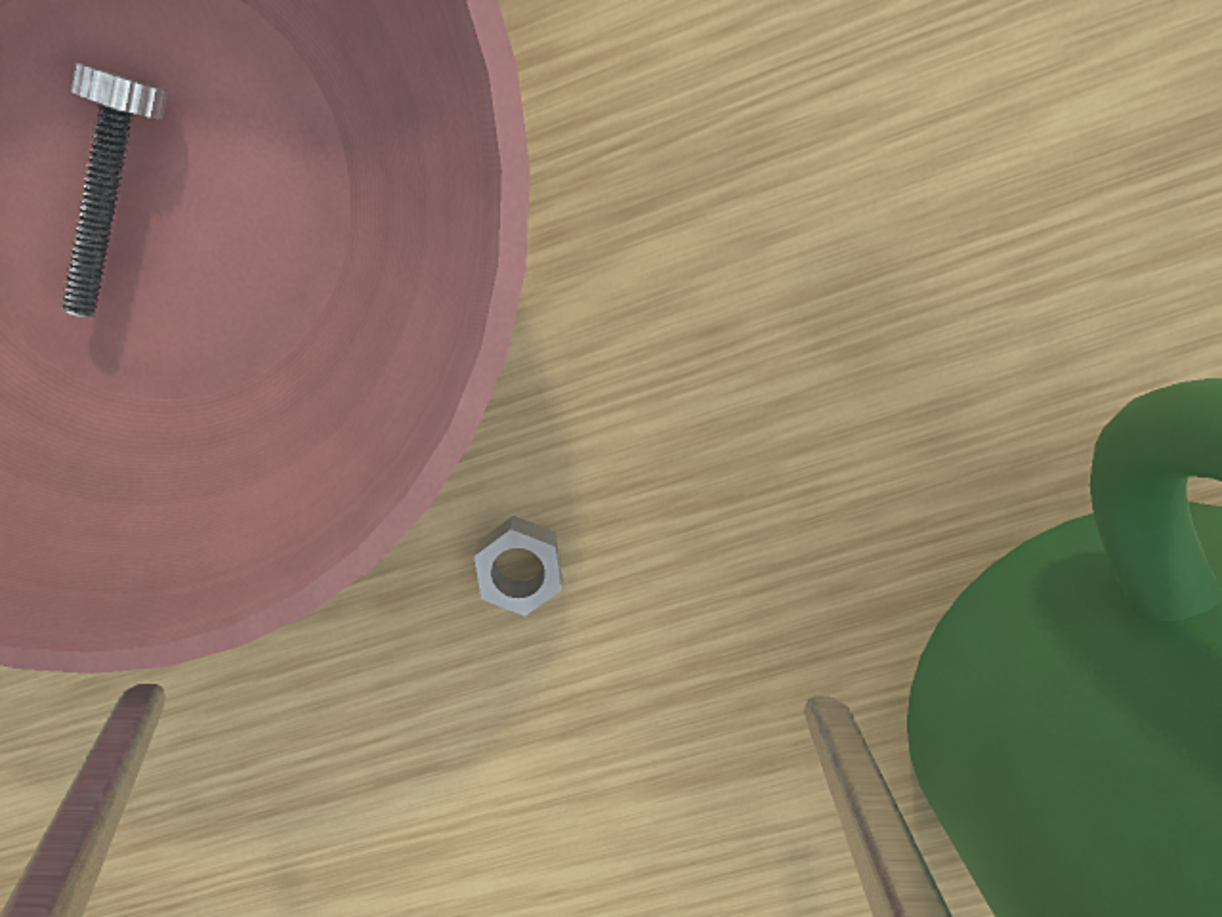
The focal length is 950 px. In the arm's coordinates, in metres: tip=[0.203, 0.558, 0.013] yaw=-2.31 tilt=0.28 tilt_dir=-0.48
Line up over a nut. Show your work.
Nut: at (518, 589)
Going straight down, the gripper lands at: (501, 605)
Gap right in the picture ≈ 0.003 m
Gap up in the picture ≈ 0.001 m
Picture right, in the arm's axes = (cos(yaw), sin(yaw)) = (cos(-2.31), sin(-2.31)) = (-0.674, -0.739)
Picture up, in the arm's axes = (-sin(yaw), cos(yaw)) = (0.739, -0.674)
Move = gap right × picture right + gap up × picture up = 0.003 × (-0.674, -0.739) + 0.001 × (0.739, -0.674) = (-0.001, -0.003) m
Target = tip + move = (0.203, 0.558) + (-0.001, -0.003) = (0.202, 0.555) m
Distance to move = √((-0.001)² + (-0.003)²) = 0.003 m
Lined up to begin with (within 0.02 m)? 0.003 < 0.02, so yes
